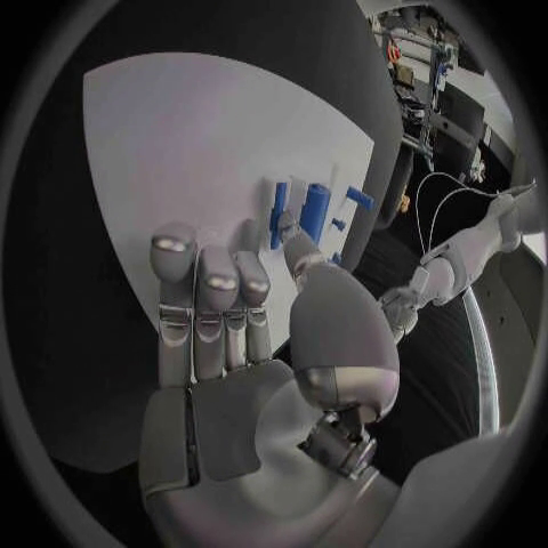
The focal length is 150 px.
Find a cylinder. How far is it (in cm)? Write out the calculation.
Location: (314, 210)
Edges: (301, 209), (326, 216)
Apparent span = √((326 − 301)² + (216 − 209)²) = 26 px
True span ≈ 2.5 cm
Depth = focal length × true span / apparent span = 150 × 2.5 / 26 = 14.4 cm
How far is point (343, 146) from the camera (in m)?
0.17
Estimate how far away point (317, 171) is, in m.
0.16
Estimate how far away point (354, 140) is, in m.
0.18
